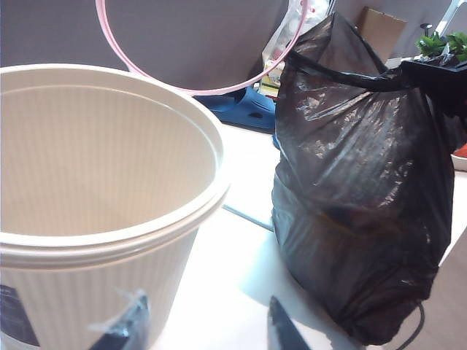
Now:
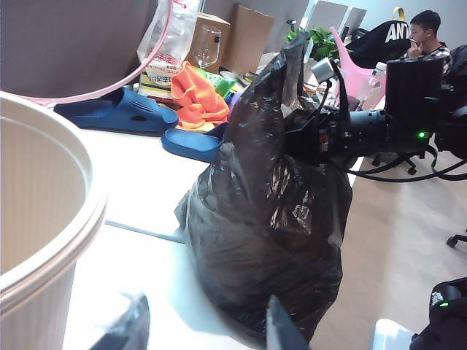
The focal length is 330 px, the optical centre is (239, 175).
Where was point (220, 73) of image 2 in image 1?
hidden
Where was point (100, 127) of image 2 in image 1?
[221, 121]
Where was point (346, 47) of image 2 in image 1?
out of view
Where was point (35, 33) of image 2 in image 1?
[181, 34]
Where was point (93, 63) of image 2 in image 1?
[223, 62]
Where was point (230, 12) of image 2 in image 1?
[358, 16]
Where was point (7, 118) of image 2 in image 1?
[163, 104]
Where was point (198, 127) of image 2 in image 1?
hidden
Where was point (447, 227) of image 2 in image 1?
out of view
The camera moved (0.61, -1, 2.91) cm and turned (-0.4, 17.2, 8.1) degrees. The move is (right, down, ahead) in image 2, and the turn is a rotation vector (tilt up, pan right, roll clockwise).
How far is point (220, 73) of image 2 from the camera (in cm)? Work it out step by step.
Match in image 1: hidden, so can't triangulate
Estimated depth ≈ 125.2 cm
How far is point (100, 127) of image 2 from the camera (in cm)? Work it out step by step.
Match in image 1: (221, 121)
Lens distortion: small
With the camera's turn undone = (221, 121) rotated by (0.4, -17.2, -8.1) degrees = (109, 125)
Disparity in x = 109 − 100 = 9 px, too small to triangulate
Estimated depth ≈ 77.8 cm
